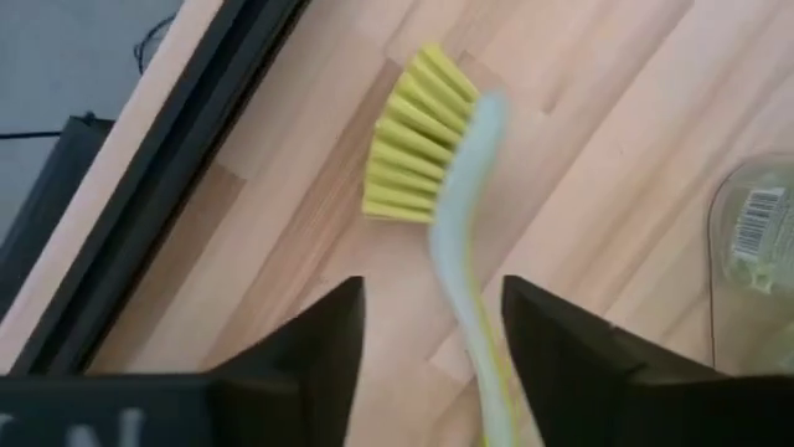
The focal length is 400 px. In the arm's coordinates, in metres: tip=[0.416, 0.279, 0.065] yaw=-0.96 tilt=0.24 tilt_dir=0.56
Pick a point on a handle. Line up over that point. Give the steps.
Handle: pixel (465, 286)
Going straight down, the gripper lands at: (421, 251)
Gap right in the image ≈ 0.019 m
Gap up in the image ≈ -0.016 m
Image right, in the arm's axes = (cos(yaw), sin(yaw)) = (cos(-0.96), sin(-0.96)) = (0.574, -0.819)
Image up, in the arm's axes = (-sin(yaw), cos(yaw)) = (0.819, 0.574)
Move = gap right * image right + gap up * image up = 0.019 * (0.574, -0.819) + (-0.016) * (0.819, 0.574) = (-0.002, -0.025) m
Goal = tip + move = (0.416, 0.279) + (-0.002, -0.025) = (0.414, 0.254) m
Distance to move = sqrt((-0.002)^2 + (-0.025)^2) = 0.025 m
Lined up before moving (within 0.02 m)? 0.025 >= 0.02, so no
